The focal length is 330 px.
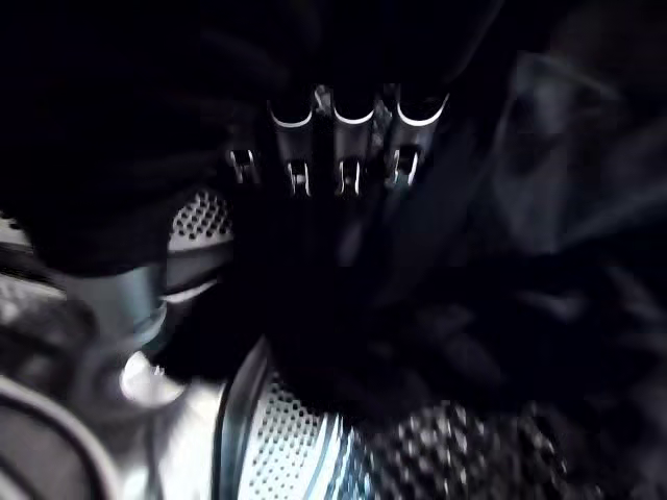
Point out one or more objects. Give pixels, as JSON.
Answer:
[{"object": "perforated drum", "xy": [302, 447]}]

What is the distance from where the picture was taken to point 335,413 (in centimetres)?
8.2

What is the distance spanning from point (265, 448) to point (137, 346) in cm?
4.0

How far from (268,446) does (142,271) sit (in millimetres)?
50

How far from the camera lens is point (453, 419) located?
0.243 feet

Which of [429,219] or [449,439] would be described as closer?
[449,439]

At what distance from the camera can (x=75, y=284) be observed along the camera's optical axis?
0.060 metres

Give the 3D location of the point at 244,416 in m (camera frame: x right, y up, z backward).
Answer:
(-0.018, -0.037, -0.080)

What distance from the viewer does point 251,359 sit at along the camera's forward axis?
86 millimetres

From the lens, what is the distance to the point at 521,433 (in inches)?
2.66

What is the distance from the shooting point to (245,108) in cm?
6.4

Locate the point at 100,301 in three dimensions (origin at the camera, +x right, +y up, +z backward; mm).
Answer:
(-43, -7, -65)

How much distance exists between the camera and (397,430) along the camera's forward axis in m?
0.076

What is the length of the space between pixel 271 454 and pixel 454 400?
4.5 cm

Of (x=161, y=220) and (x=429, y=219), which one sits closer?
(x=161, y=220)

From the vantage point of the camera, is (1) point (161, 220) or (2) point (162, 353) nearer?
(1) point (161, 220)

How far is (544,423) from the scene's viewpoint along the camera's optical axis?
0.068 metres
